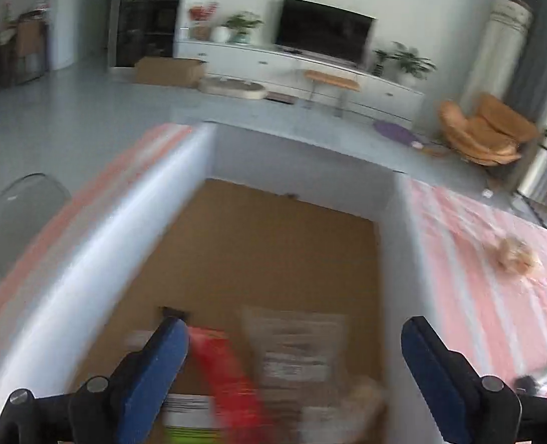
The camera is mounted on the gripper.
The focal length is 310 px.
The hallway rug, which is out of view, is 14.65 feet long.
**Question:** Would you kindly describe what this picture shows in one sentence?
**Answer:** A gripper with two dark blue fingers hovers over an open white box holding a few blurry packages, on a pink-and-white striped surface in a living room.

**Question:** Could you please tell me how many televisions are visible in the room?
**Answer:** There is one television visible.

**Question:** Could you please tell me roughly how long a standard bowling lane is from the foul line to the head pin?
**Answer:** About 60 feet (18.3 metres)

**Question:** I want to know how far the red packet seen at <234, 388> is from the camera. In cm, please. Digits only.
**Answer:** 22.0

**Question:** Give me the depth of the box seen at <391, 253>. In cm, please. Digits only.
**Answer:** 38.5

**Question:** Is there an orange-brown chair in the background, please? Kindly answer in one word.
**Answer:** Yes

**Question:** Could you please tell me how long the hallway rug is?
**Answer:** 14.65 feet

